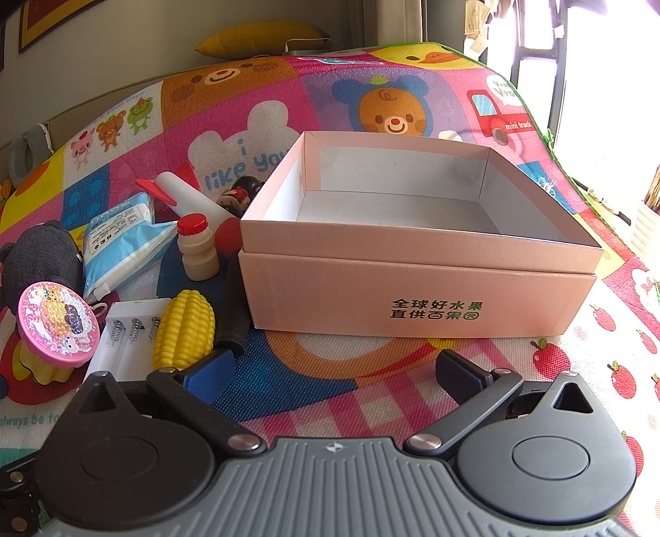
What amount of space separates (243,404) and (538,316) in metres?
0.169

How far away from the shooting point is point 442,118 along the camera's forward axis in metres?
0.347

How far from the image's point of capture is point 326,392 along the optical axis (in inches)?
5.57

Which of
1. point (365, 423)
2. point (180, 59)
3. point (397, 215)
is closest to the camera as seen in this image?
point (365, 423)

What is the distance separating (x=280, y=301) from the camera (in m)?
0.157

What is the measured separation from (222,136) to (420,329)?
1.063 ft

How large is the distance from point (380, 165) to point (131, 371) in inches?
11.01

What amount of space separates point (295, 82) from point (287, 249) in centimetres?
31.0

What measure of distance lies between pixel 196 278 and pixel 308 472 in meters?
0.187

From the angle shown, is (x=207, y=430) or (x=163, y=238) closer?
(x=207, y=430)

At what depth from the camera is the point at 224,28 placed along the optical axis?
0.711 metres

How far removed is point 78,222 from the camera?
11.78 inches

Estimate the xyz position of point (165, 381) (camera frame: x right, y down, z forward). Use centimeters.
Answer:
(-5.1, 3.1, 7.9)

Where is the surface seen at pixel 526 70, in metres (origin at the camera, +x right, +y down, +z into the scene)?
(1.805, -1.940, 1.963)

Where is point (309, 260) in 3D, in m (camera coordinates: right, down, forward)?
(-0.011, -0.008, 0.139)

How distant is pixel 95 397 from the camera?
0.065 m

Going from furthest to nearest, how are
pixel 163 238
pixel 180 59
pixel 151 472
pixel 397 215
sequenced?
pixel 180 59, pixel 397 215, pixel 163 238, pixel 151 472

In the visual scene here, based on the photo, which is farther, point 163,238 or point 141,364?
point 163,238

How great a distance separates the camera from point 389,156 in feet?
0.950

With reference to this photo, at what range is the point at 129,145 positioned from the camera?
1.093ft

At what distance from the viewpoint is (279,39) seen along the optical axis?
28.55 inches

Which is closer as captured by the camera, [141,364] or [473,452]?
[473,452]

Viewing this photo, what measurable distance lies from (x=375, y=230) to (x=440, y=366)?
68 mm
